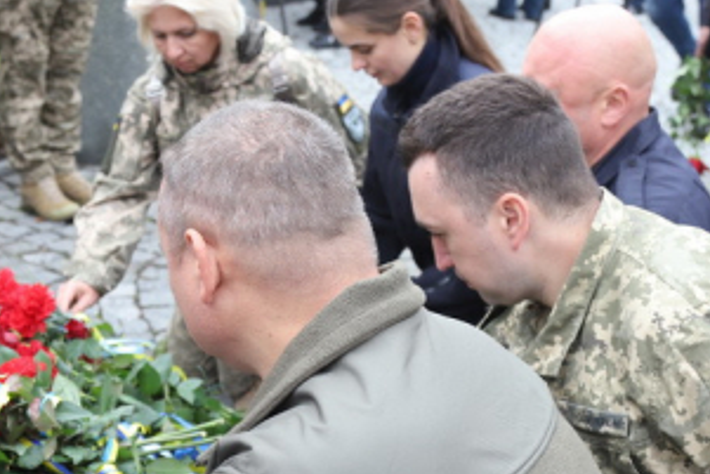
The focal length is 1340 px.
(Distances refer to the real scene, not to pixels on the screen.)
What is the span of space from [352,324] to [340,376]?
0.27 feet

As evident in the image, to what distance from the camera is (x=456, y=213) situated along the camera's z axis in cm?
243

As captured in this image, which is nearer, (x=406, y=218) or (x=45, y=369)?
(x=45, y=369)

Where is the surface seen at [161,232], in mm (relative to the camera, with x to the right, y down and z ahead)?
(-293, -7, 2032)

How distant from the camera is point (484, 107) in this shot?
97.3 inches

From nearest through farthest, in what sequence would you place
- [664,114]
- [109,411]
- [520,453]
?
[520,453]
[109,411]
[664,114]

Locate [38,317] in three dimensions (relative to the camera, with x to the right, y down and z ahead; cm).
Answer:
(-76, 19, 322)

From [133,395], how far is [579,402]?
126 centimetres

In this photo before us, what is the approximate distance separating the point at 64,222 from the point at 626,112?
3.87 m

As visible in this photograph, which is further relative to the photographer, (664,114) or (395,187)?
(664,114)

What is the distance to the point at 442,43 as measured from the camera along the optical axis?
3.84m

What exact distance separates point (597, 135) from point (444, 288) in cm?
58

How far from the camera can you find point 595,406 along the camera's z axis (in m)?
2.32

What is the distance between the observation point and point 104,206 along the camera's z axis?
4019mm

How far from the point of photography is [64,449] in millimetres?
2711

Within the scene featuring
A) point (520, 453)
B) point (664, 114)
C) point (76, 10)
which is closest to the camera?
point (520, 453)

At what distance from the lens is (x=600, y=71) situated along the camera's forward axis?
328cm

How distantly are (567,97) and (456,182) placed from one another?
975 millimetres

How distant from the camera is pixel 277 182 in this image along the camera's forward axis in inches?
74.9

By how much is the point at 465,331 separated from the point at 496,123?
0.65 meters

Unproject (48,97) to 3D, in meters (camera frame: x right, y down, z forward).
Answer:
(-1.55, -0.70, 6.82)

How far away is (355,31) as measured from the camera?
147 inches

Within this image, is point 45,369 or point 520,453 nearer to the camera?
point 520,453
